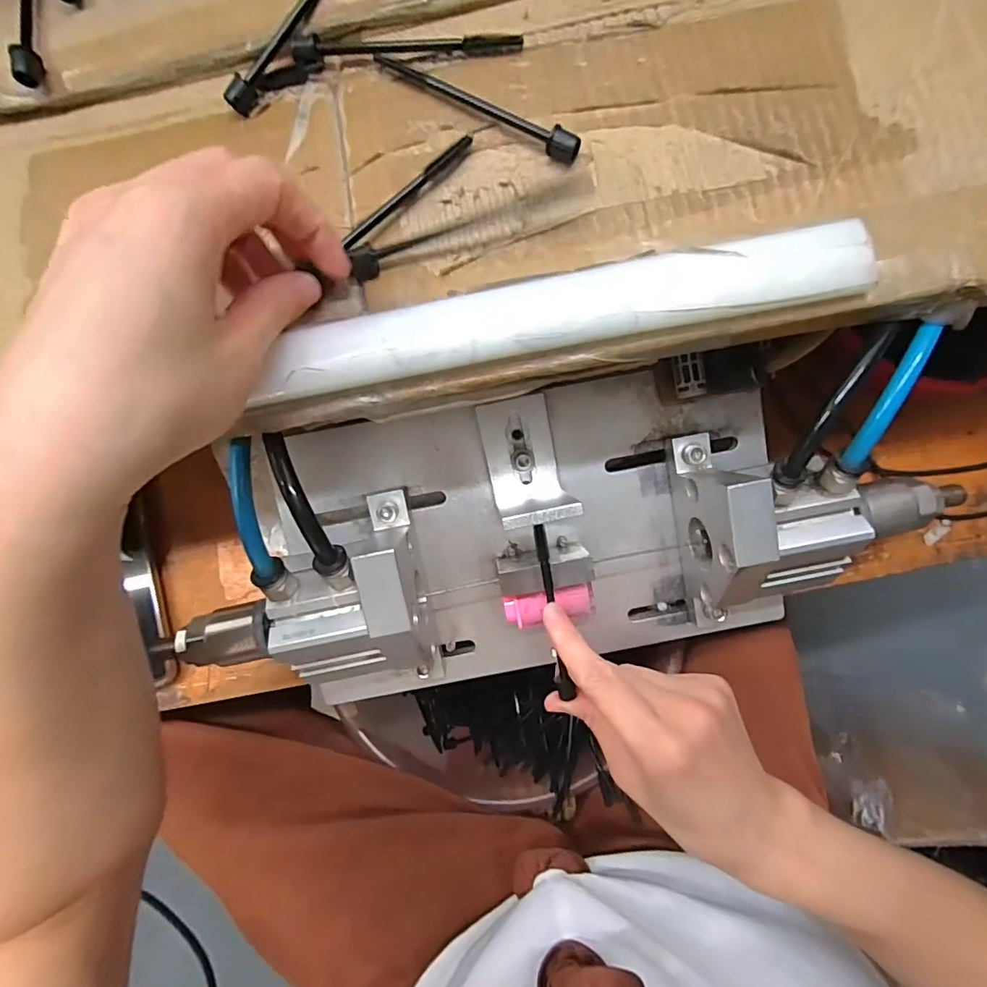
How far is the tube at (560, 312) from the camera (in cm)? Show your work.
Edges: (268, 367), (875, 253)
Real span ≈ 23.6 cm
Apparent span = √((875 − 268)² + (367 − 253)²) = 618 px
Focal length ≈ 500 px
Distance from the camera = focal length × real span / apparent span = 500 × 23.6 / 618 = 19.1 cm
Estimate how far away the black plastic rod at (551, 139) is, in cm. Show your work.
Edges: (378, 55), (576, 160)
Real span ≈ 9.5 cm
Apparent span = √((576 − 378)² + (160 − 55)²) = 224 px
Distance from the camera = focal length × real span / apparent span = 500 × 9.5 / 224 = 21.2 cm
